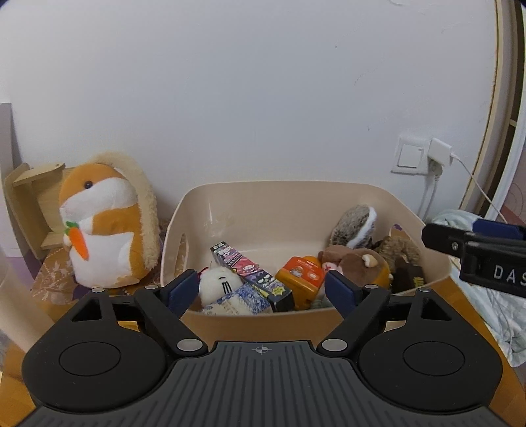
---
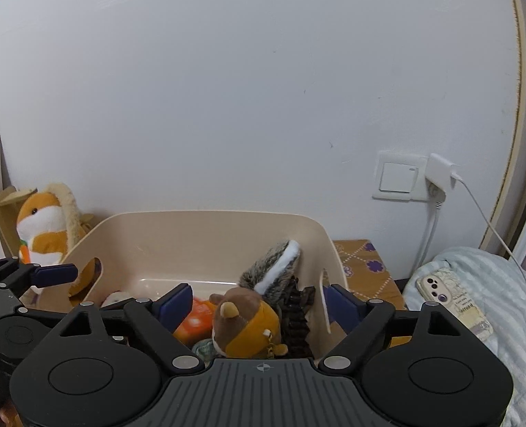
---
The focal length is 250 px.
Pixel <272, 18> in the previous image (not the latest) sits 0.292 meters from the camera.
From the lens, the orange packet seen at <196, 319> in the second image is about 0.251 meters away.
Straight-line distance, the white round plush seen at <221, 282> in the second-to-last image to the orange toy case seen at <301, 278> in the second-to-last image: 0.091 meters.
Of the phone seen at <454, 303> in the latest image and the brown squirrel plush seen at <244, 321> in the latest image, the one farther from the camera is the phone.
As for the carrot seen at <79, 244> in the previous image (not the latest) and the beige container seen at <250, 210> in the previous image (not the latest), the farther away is the beige container.
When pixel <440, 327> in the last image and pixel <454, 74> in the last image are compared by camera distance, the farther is pixel <454, 74> in the last image.
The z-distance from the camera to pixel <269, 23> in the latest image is 0.302 meters.
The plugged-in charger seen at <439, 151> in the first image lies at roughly 0.452 meters from the camera.
